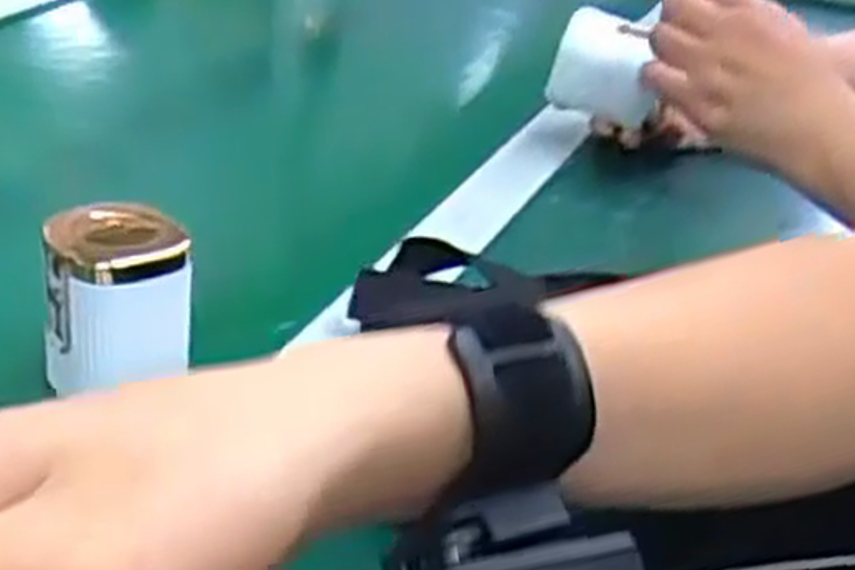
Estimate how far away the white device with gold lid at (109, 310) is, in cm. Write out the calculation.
Edge pixels: (116, 203), (116, 389)
Actual span ≈ 7.8 cm
Apparent span = 389 − 203 = 186 px
Focal length ≈ 1250 px
Distance from the camera = focal length × actual span ÷ apparent span = 1250 × 7.8 ÷ 186 = 52.4 cm
